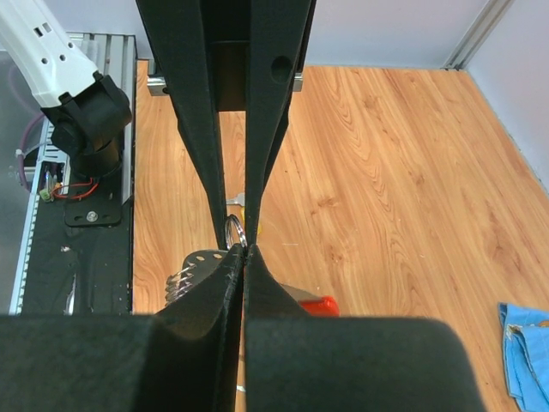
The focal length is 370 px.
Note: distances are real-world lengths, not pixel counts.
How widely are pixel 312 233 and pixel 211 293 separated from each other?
1.486 feet

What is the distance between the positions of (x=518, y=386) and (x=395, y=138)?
1.362ft

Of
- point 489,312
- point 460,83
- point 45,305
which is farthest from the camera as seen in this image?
point 460,83

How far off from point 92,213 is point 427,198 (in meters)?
0.513

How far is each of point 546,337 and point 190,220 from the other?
0.499 m

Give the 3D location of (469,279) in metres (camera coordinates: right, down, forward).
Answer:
(0.286, 0.108, 0.551)

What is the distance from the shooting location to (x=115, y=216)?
48.3cm

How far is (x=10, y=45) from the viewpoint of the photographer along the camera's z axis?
35.2 cm

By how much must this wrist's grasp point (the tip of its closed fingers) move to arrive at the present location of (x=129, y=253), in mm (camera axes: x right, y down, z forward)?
(-175, 43, 318)

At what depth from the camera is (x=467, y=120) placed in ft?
2.457

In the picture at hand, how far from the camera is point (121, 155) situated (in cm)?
53.0

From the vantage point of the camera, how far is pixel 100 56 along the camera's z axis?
2.118 ft

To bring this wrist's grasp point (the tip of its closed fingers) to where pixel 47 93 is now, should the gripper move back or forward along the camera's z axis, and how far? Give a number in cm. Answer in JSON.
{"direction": "forward", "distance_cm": 22.6}

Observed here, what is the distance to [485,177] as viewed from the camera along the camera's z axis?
0.672 meters

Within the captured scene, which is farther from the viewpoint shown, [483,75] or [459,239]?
[483,75]

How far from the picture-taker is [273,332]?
0.107 feet

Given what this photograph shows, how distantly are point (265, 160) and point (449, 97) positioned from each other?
755 millimetres

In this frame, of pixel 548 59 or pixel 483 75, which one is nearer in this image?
pixel 548 59

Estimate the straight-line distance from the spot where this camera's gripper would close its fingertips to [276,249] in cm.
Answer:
36.8

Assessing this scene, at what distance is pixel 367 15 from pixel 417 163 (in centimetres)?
32.7

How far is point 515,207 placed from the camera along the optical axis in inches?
25.48

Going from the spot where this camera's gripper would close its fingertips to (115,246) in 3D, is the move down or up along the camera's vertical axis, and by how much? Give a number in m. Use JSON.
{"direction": "down", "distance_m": 0.034}

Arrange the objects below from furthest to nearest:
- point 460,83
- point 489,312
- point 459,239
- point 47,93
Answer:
1. point 460,83
2. point 459,239
3. point 489,312
4. point 47,93

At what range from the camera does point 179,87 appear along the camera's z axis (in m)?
0.133

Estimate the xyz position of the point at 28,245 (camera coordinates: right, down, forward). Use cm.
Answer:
(-30.6, 4.9, 44.5)

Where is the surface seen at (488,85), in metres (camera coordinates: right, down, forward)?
(0.465, -0.262, 0.814)

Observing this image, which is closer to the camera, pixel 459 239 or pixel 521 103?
pixel 459 239
